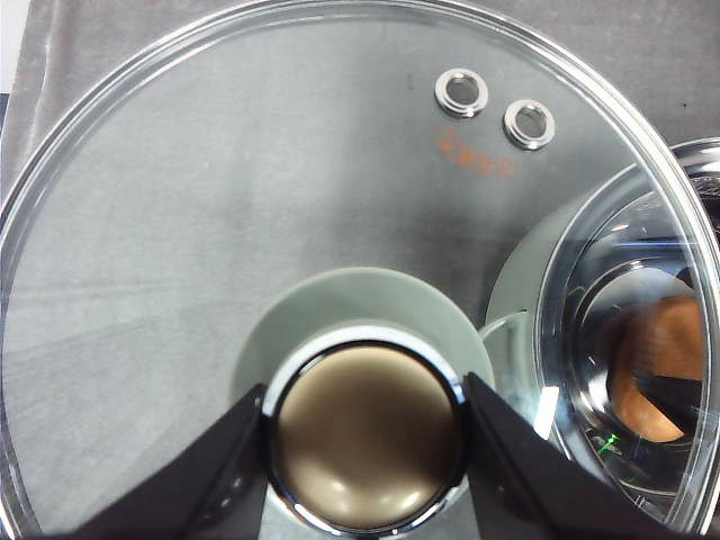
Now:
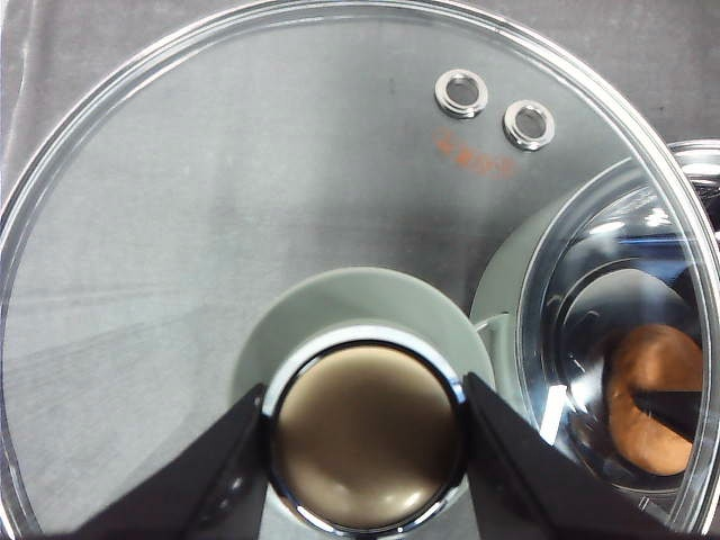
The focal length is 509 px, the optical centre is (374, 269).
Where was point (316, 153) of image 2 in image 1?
[333, 149]
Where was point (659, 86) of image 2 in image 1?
[683, 82]
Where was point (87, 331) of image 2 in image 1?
[105, 323]
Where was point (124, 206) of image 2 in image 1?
[143, 200]
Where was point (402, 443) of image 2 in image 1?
moved
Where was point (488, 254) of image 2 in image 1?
[506, 252]
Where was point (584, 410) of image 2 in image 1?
[603, 410]
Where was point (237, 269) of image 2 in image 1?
[254, 264]
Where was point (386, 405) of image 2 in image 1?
moved
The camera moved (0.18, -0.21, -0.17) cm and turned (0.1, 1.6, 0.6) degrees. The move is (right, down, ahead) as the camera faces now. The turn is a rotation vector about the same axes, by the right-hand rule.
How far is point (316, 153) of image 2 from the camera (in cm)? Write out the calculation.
Match in image 1: (333, 149)
Lens distortion: small
Without the rotation = (333, 149) rotated by (-0.1, -1.6, -0.6) degrees = (317, 150)
Disparity in y = 150 − 153 = -3 px, too small to triangulate
Depth by eye ≈ 44.9 cm
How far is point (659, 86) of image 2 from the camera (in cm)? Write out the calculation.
Match in image 1: (683, 82)
Lens distortion: small
Without the rotation = (683, 82) rotated by (-0.1, -1.6, -0.6) degrees = (662, 83)
Disparity in x = 662 − 659 = 3 px, too small to triangulate
Depth by eye ≈ 46.1 cm
